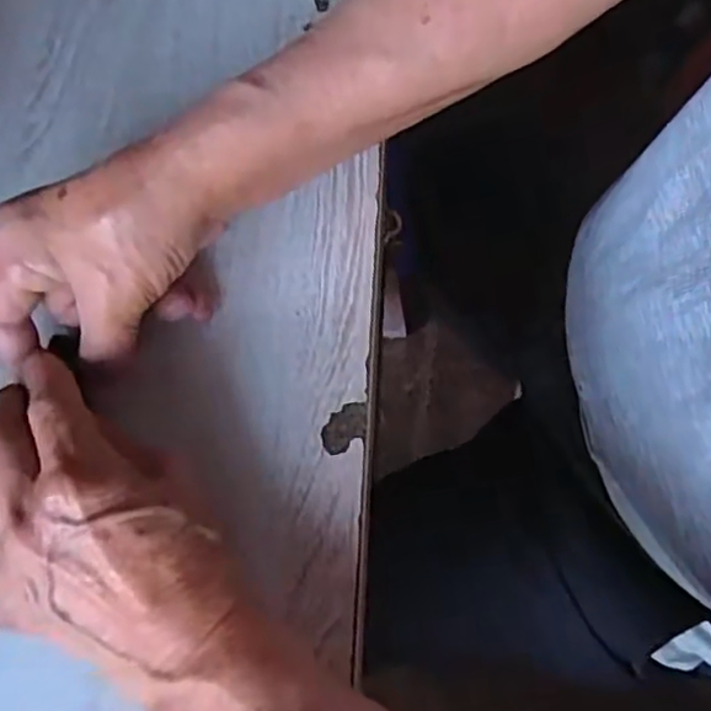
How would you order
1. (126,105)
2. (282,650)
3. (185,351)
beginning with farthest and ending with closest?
(126,105), (185,351), (282,650)

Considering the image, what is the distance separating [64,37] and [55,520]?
11.61 inches

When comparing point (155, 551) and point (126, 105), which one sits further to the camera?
point (126, 105)

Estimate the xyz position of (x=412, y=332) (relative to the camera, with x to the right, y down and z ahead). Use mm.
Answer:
(93, -40, 1160)

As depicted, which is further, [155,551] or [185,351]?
[185,351]

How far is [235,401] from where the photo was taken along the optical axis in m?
0.370

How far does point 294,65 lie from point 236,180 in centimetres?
5.4

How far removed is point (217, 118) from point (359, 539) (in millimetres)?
194

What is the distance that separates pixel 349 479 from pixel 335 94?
173mm

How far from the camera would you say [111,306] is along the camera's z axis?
32.4 centimetres

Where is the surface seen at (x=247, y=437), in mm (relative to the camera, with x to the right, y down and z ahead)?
(-50, 38, 364)

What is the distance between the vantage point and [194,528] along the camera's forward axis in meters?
0.308

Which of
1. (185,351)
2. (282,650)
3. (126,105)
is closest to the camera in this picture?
(282,650)

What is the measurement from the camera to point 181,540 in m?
0.301

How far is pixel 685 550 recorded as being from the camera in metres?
0.367

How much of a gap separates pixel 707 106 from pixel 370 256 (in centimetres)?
17.1

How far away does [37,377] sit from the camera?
0.332 metres

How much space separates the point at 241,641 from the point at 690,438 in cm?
21.8

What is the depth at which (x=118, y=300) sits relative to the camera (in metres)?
0.324

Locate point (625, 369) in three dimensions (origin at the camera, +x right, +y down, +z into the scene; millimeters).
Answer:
(141, 6, 378)

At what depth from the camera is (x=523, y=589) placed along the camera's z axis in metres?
0.531

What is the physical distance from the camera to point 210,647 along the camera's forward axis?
0.952 ft
